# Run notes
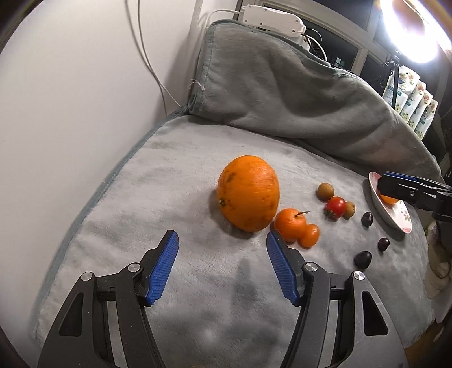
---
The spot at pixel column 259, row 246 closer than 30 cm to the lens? yep
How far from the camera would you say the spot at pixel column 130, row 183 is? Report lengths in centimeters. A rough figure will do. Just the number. 18
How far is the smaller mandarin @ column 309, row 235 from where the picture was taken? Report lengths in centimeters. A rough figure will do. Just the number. 17
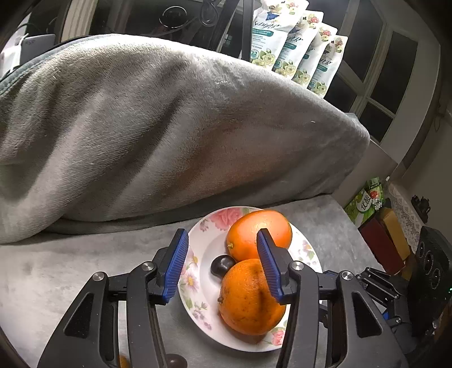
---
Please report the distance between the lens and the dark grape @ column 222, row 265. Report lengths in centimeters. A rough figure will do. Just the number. 17
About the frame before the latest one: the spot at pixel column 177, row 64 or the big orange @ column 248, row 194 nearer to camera big orange @ column 248, row 194
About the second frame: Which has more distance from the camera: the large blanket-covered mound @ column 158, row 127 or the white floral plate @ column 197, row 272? white floral plate
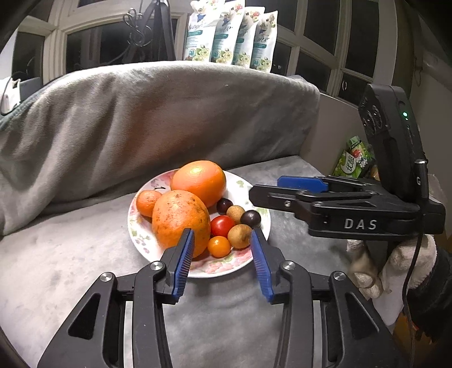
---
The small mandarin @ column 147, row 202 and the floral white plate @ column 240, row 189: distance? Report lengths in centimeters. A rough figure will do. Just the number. 14
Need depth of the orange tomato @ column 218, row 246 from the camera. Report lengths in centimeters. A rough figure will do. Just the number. 17
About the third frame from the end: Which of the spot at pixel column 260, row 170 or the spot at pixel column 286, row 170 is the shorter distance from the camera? spot at pixel column 260, row 170
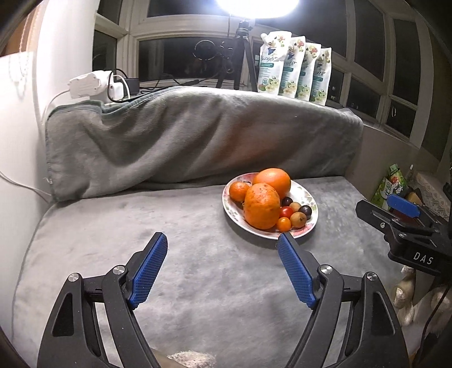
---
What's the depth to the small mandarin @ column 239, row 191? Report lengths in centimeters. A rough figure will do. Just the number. 29
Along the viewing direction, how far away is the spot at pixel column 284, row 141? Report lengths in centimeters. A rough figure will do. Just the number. 35
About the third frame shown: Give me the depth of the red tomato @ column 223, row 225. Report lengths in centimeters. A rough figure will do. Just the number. 20
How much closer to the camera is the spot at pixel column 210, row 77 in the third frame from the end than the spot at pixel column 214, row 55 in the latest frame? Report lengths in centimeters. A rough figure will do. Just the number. 78
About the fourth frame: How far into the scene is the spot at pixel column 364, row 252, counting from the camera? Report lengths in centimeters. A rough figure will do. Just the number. 23
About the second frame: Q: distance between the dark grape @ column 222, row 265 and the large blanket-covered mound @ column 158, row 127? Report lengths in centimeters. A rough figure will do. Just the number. 15
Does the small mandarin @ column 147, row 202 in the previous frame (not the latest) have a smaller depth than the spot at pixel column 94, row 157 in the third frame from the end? nope
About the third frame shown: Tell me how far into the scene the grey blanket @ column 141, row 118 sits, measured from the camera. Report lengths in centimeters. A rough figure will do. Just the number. 20
